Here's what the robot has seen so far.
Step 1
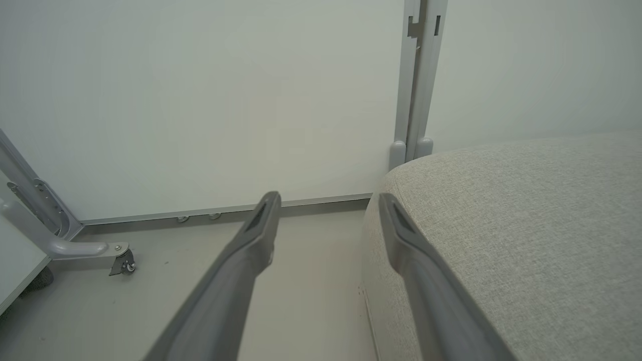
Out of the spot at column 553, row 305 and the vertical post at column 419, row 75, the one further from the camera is the vertical post at column 419, row 75.
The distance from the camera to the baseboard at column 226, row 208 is 75 centimeters.
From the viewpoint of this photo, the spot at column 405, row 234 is 8 centimeters away.
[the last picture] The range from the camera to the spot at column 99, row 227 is 86 centimeters.
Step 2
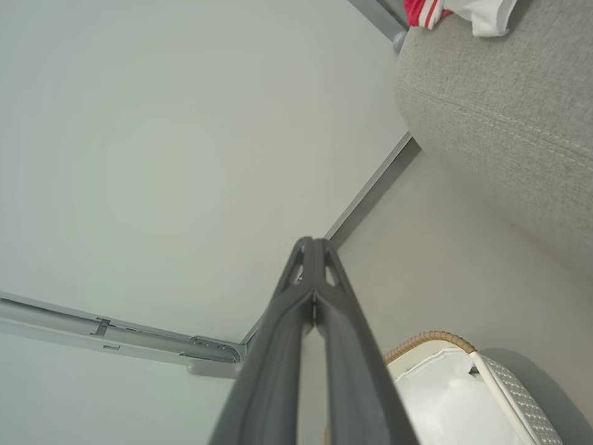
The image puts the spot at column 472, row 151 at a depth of 28 centimeters.
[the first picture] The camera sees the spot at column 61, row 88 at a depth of 53 centimeters.
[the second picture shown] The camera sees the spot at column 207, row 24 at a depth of 57 centimeters.
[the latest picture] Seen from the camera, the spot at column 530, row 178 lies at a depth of 22 centimeters.
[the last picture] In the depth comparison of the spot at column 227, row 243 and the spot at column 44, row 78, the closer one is the spot at column 44, row 78.
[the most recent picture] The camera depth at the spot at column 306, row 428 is 77 centimeters.
